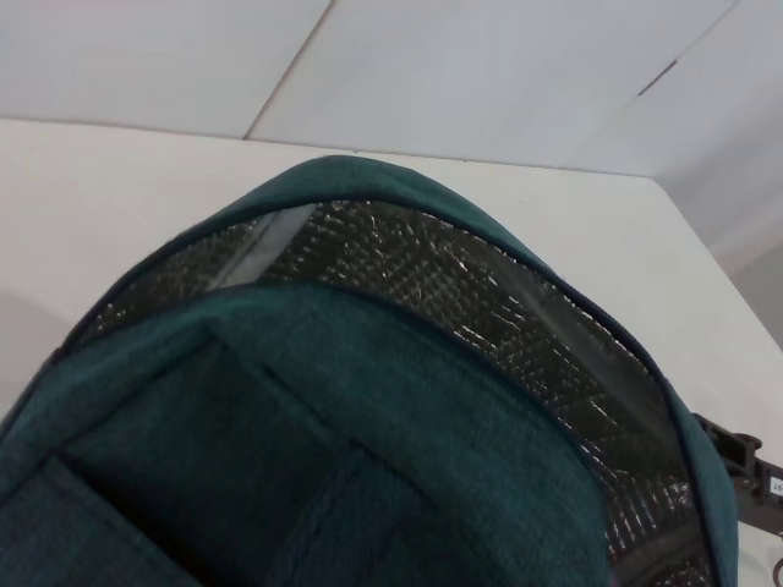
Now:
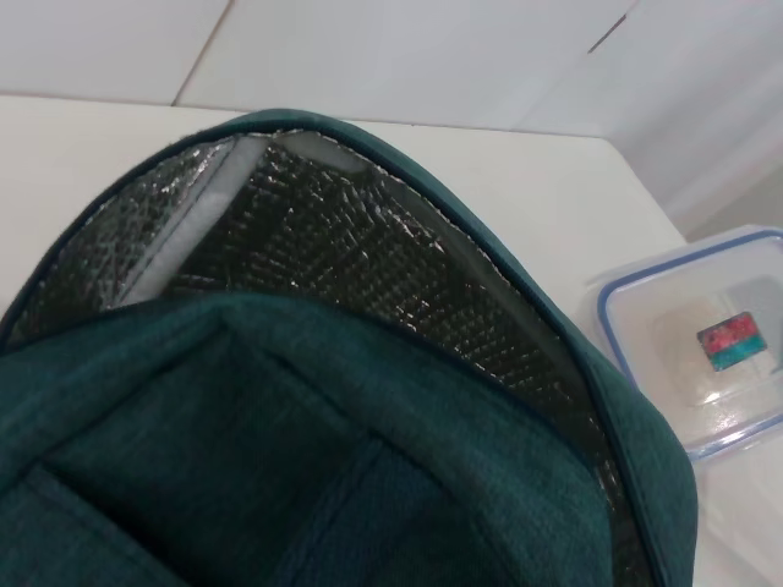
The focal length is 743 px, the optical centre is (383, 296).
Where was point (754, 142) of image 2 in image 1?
out of view
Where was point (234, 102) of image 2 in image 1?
[303, 136]
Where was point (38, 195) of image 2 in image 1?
[125, 218]
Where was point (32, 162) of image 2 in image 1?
[120, 188]
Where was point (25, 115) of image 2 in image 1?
[114, 145]
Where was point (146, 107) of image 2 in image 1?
[221, 139]
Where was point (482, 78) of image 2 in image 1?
[535, 119]
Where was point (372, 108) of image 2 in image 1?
[428, 144]
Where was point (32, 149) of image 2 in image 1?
[120, 177]
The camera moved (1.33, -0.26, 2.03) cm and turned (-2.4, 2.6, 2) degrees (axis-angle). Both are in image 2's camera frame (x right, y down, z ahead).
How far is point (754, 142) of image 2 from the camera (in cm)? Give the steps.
Same point in image 1: out of view, so can't triangulate
Depth by eye ≈ 118.9 cm
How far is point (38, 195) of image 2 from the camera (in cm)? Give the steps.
Same point in image 1: (125, 218)
Lens distortion: small
Corrected for the turn = (125, 218) rotated by (2.4, -2.6, -2) degrees = (82, 195)
Shift in x = 82 - 38 = 44 px
Pixels from centre = 82 - 383 = -301 px
Depth = (focal length * move right - pixels from centre * move ahead) / shift = (743 * 1.33 - (-301) * 2.03) / 44 = (988.19 - (-611.03)) / 44 = 1599.22 / 44 = 36.3 cm
